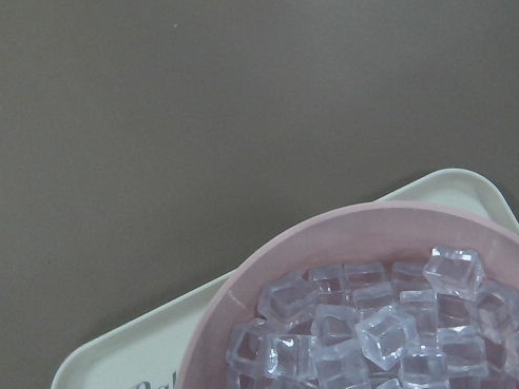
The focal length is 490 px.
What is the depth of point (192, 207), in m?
0.324
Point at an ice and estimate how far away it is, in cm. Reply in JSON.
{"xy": [386, 331], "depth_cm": 24.7}
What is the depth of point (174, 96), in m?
0.336
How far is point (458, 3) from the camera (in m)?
0.352
